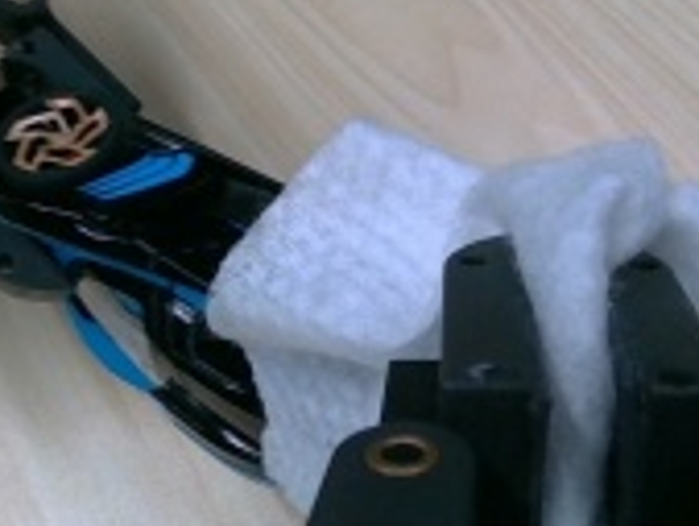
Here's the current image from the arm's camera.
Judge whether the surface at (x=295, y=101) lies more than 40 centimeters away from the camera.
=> no
